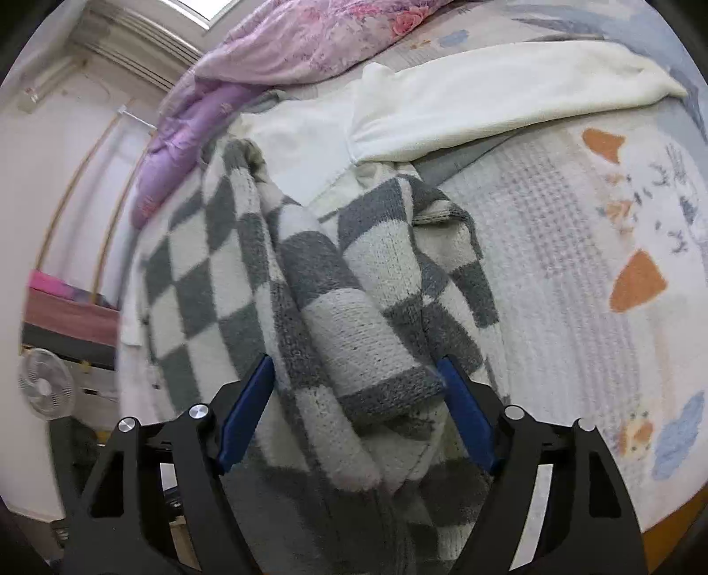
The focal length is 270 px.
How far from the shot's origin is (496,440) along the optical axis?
0.210 ft

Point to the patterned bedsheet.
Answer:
(598, 266)

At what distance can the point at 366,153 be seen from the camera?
0.262m

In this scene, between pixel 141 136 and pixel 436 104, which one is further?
pixel 141 136

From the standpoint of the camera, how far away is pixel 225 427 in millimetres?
69

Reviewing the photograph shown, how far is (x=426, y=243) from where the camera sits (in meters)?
0.185

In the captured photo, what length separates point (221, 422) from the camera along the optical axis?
71 millimetres

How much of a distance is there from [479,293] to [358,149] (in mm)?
205

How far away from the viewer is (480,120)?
0.205 metres

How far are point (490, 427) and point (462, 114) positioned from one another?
273 mm

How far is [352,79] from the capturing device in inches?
14.76

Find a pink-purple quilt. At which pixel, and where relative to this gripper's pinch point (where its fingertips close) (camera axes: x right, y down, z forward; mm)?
[288, 58], offset (-142, -533, 295)

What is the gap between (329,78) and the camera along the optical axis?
412 mm

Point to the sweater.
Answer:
(354,319)

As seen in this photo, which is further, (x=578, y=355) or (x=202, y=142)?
(x=202, y=142)

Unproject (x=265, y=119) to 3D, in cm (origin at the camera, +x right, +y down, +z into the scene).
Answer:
(-16.7, -31.8, 42.9)

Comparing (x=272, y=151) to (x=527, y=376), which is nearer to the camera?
(x=527, y=376)

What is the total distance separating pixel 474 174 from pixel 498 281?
100mm

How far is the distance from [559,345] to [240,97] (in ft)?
2.571

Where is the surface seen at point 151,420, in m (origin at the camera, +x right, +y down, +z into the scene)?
(-0.450, 0.298, 0.432)
